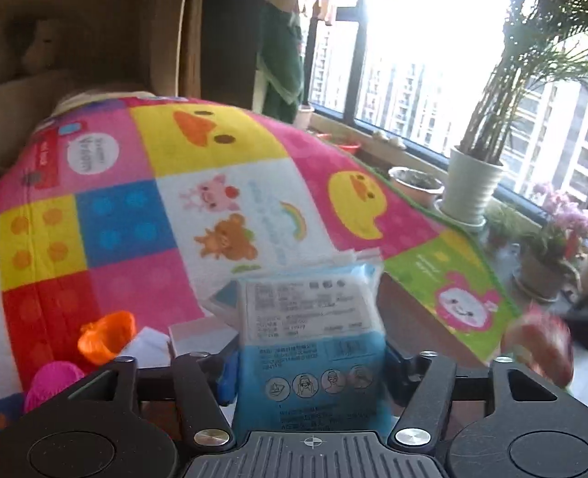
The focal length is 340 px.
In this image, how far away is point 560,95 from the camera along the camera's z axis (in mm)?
1262

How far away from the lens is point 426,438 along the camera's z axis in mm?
56

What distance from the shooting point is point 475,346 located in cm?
33.6

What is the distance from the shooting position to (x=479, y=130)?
4.852ft

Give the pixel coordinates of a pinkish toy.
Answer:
(539, 346)

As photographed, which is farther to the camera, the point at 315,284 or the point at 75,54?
the point at 75,54

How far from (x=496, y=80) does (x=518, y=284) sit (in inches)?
38.85

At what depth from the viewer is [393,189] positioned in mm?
563

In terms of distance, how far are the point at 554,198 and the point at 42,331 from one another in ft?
5.561

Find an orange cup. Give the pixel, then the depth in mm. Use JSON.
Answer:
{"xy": [108, 337], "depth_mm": 253}

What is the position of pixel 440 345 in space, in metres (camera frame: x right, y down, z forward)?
(0.117, 0.085, 0.247)

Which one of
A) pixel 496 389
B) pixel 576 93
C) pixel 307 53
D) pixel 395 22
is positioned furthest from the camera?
pixel 307 53

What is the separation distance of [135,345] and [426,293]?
34.1 centimetres

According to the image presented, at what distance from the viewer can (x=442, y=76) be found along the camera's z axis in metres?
1.973

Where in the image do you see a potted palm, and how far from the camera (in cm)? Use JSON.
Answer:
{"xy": [475, 182], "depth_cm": 147.4}

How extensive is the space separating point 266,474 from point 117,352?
0.251 m

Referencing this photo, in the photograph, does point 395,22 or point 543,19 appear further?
point 395,22

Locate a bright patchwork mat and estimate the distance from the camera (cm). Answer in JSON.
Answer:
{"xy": [201, 209], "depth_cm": 38.2}

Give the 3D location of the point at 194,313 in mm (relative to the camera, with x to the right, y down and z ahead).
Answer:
(-98, 72, 318)

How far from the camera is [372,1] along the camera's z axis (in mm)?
2147

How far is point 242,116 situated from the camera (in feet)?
1.752
